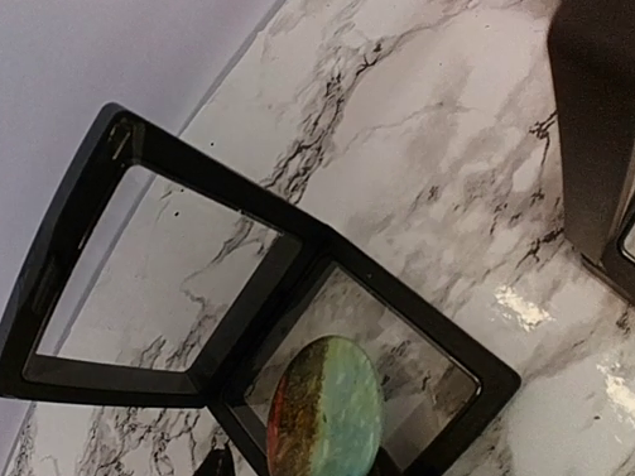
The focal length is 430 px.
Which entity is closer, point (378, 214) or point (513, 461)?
point (513, 461)

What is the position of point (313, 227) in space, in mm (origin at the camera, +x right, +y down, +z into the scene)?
(-1, -3, 114)

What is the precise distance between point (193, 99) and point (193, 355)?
12.8cm

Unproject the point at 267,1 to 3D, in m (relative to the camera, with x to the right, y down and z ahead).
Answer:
(-0.024, -0.120, 0.193)

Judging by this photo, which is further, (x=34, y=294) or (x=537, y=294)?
(x=537, y=294)

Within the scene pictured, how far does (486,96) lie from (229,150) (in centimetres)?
10.2

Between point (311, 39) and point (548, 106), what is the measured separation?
99 mm

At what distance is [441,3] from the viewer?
5.24 inches

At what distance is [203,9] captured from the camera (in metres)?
0.185

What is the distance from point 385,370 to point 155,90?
6.70 inches

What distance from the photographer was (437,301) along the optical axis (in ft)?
0.358

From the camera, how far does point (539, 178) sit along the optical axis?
0.102 metres

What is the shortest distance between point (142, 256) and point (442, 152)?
0.450 feet

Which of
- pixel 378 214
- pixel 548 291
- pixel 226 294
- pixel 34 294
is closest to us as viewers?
pixel 34 294

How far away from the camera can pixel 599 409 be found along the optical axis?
0.079 meters

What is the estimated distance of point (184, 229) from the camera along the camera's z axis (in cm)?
17.1

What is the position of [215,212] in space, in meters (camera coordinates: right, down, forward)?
(-0.040, -0.010, 0.163)

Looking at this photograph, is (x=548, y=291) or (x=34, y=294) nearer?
(x=34, y=294)

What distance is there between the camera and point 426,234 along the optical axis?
4.55 inches

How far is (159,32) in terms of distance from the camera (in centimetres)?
17.9

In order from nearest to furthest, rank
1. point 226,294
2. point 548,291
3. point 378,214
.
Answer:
point 548,291 < point 378,214 < point 226,294

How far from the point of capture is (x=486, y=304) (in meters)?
0.101

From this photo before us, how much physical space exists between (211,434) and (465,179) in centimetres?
11.8
